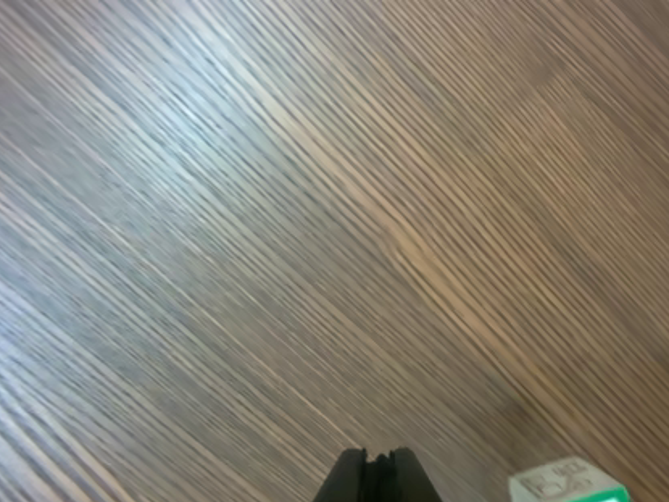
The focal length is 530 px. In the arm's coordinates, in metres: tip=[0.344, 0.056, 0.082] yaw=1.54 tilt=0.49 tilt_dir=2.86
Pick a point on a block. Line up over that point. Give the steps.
Block: pixel (569, 501)
Going straight down, the gripper lands at: (345, 390)
Gap right in the image ≈ 0.071 m
Gap up in the image ≈ -0.032 m
Image right, in the arm's axes = (cos(yaw), sin(yaw)) = (cos(1.54), sin(1.54)) = (0.031, 1.000)
Image up, in the arm's axes = (-sin(yaw), cos(yaw)) = (-1.000, 0.031)
Move = gap right × image right + gap up × image up = 0.071 × (0.031, 1.000) + (-0.032) × (-1.000, 0.031) = (0.034, 0.070) m
Target = tip + move = (0.344, 0.056) + (0.034, 0.070) = (0.378, 0.126) m
Distance to move = √(0.034² + 0.070²) = 0.078 m
Lined up to begin with (within 0.02 m)? 0.078 ≥ 0.02, so no
